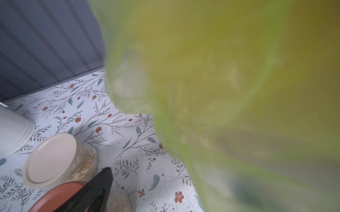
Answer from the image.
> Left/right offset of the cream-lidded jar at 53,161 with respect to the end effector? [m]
left: 0.185 m
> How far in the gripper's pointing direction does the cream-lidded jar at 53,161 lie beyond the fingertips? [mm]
roughly 69 mm
